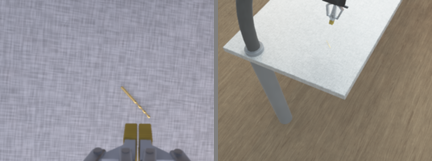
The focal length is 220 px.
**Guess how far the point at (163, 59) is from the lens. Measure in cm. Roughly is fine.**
27cm

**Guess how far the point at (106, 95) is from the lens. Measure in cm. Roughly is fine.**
27cm

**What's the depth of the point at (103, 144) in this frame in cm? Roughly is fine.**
27cm

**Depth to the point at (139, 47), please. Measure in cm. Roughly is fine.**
27cm

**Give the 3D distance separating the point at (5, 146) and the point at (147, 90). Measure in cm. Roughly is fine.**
18cm

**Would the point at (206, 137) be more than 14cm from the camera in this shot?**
yes

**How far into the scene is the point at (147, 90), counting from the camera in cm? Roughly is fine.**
27cm

